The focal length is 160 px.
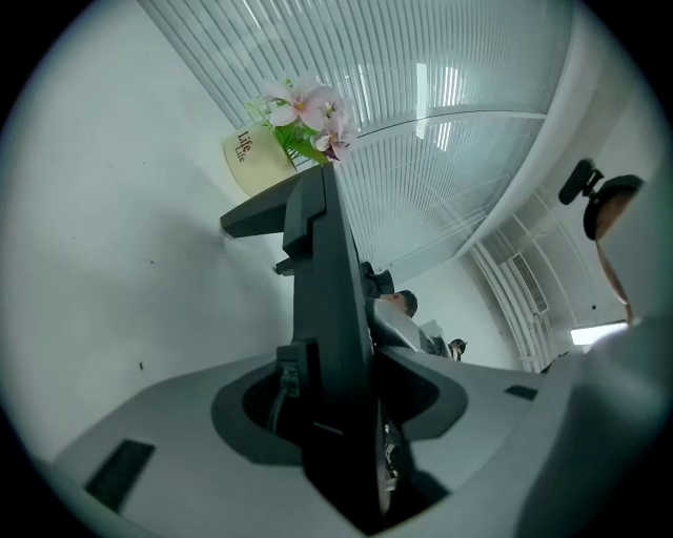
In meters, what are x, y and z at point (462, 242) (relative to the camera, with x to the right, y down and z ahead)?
(1.488, -0.330, 1.589)

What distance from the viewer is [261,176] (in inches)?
7.21

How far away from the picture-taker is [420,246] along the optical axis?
1.211 metres

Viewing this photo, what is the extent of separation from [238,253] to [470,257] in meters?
2.902

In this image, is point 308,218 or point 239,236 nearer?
point 308,218

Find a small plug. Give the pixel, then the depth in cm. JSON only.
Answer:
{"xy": [285, 380], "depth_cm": 7.9}

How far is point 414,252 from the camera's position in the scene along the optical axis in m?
1.268

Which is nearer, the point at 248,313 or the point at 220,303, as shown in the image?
the point at 220,303

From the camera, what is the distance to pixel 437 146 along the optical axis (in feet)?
1.464

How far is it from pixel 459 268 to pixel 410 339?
2636 millimetres

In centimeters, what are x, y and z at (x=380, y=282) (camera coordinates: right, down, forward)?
(29.4, 8.4, 105.8)

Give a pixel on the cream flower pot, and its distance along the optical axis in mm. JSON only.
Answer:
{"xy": [251, 159], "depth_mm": 165}

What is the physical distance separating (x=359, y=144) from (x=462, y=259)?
2.528 metres

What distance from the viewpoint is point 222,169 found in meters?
0.156

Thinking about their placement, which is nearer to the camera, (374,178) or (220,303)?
(220,303)

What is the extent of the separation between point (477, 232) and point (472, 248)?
1.725 ft

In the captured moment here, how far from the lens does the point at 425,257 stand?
1515mm

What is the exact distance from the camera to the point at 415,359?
0.276 feet

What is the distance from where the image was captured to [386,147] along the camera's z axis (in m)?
0.419
